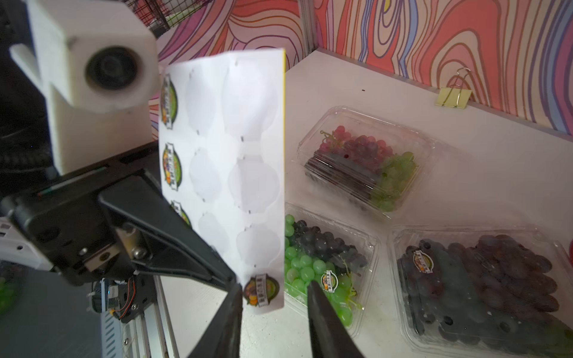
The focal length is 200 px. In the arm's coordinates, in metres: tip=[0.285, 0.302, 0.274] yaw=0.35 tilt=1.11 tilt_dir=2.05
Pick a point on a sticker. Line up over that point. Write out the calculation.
Sticker: at (172, 164)
Spot straight below the gripper: (284, 297)
Offset right in the picture ≈ -0.048 m
Offset up in the picture ≈ 0.052 m
Picture right, in the arm's axes = (cos(yaw), sin(yaw)) = (cos(0.35), sin(0.35)) = (0.939, 0.343)
Picture up, in the arm's axes = (-sin(yaw), cos(yaw)) = (-0.343, 0.939)
Move = offset right × picture right + offset up × picture up = -0.048 × (0.939, 0.343) + 0.052 × (-0.343, 0.939) = (-0.063, 0.032) m
New position = tip + move = (0.285, 0.302) + (-0.063, 0.032) = (0.222, 0.334) m
Length of the move = √((-0.063)² + 0.032²) = 0.071 m
Lined up before the move (within 0.02 m)? 0.071 ≥ 0.02, so no
